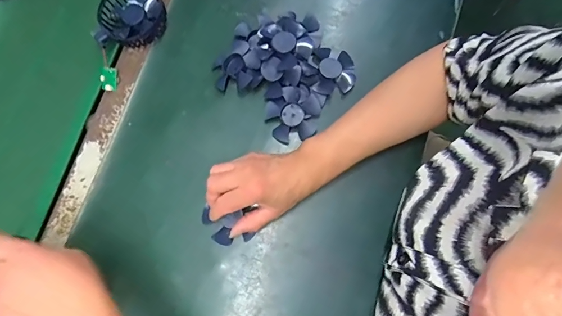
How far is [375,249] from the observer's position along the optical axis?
452 millimetres

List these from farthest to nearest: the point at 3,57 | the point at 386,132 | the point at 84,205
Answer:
the point at 3,57 > the point at 84,205 > the point at 386,132

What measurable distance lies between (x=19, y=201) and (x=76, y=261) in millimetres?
303

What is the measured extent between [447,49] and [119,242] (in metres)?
0.472

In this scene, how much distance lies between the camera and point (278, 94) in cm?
46.3

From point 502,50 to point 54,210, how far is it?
0.549 metres

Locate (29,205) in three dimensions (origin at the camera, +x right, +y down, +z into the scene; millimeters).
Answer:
(-403, 76, 563)

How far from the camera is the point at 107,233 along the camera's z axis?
0.466m

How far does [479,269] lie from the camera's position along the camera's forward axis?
0.283m

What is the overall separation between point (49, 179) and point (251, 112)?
0.368m

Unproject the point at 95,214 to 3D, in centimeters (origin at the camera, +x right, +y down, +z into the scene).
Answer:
(-24.3, 7.4, 46.0)

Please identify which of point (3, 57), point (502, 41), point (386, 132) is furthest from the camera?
point (3, 57)

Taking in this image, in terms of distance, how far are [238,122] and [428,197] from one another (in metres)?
0.267

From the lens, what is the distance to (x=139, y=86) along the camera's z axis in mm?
486

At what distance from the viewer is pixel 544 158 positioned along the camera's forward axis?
0.252 meters

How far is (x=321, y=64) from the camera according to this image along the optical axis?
47.6 centimetres

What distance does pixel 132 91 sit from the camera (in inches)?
19.04

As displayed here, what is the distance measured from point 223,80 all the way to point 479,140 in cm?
31.0

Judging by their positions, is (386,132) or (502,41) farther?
(386,132)

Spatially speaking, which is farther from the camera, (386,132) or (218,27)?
(218,27)

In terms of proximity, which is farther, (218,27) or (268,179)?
(218,27)

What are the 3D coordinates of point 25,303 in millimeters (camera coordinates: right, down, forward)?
(-227, 129, 312)

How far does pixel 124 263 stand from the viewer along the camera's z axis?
470 mm
